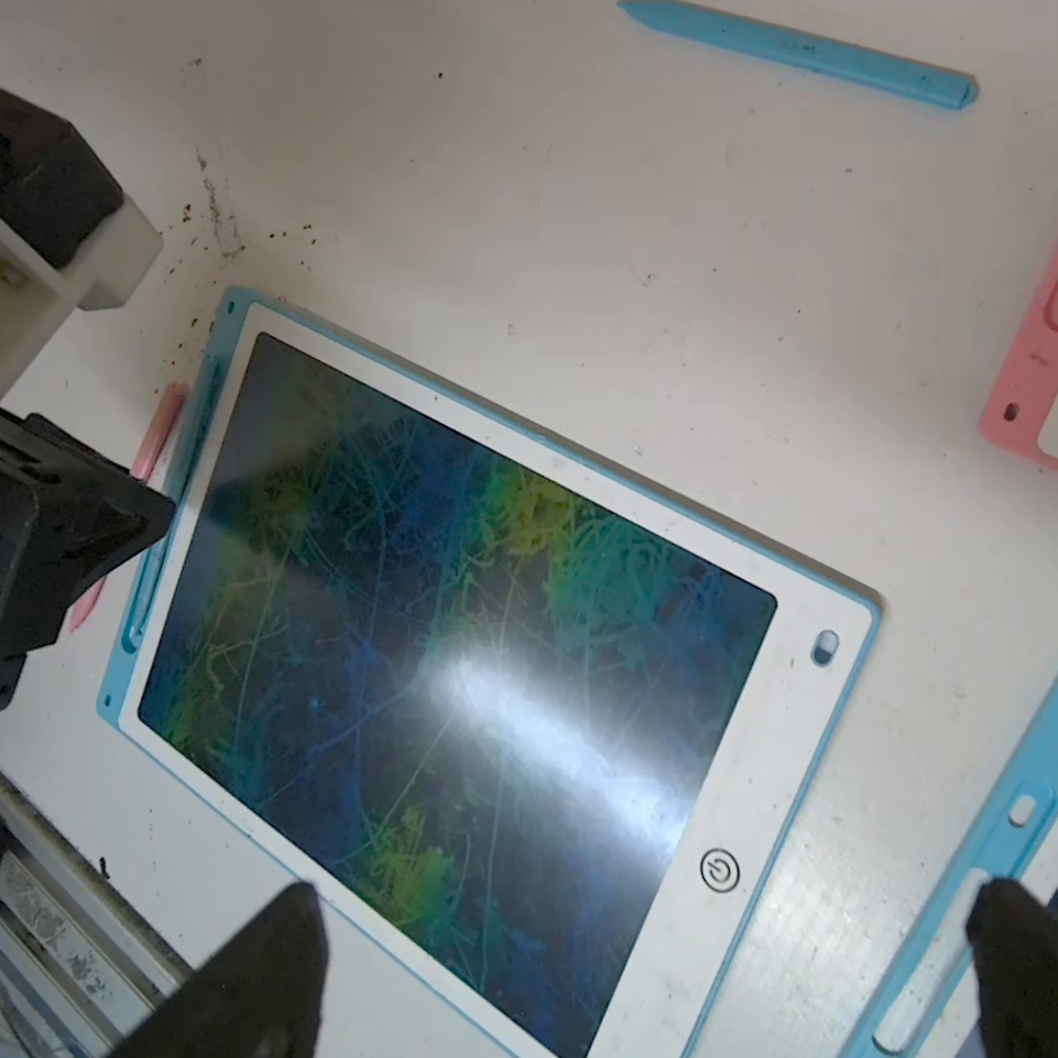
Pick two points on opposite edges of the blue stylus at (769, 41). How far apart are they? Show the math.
Real size ~ 12.1 cm
Edges: (621, 2), (974, 96)
Apparent size = sqrt((974 - 621)**2 + (96 - 2)**2) = 365 px
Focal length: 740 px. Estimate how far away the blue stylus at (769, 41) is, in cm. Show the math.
Depth = focal length * real size / apparent size = 740 * 12.1 / 365 = 24.5 cm
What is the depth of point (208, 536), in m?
0.313
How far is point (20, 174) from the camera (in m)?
0.211
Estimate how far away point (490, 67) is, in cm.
27.0
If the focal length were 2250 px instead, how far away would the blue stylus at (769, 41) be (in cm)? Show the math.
Depth = focal length * real size / apparent size = 2250 * 12.1 / 365 = 74.6 cm
